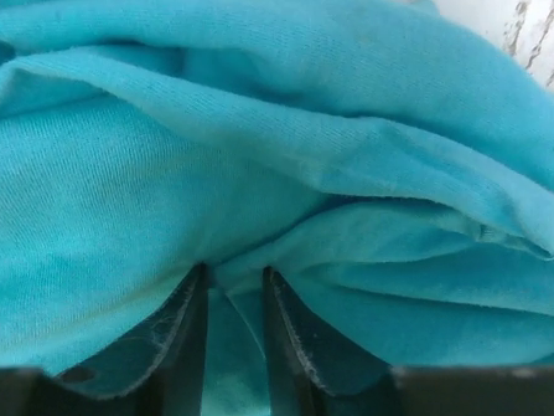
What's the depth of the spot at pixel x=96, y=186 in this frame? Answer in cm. I'd estimate 9.8 cm.
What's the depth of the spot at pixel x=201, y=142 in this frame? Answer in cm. I'd estimate 10.1 cm.
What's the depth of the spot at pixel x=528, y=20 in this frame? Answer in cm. I'd estimate 16.2 cm.
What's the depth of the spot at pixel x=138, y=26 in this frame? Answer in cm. I'd estimate 9.0 cm.
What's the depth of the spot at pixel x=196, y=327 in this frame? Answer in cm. I'd estimate 11.6 cm.
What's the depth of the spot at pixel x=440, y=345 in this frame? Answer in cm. I'd estimate 13.7 cm.
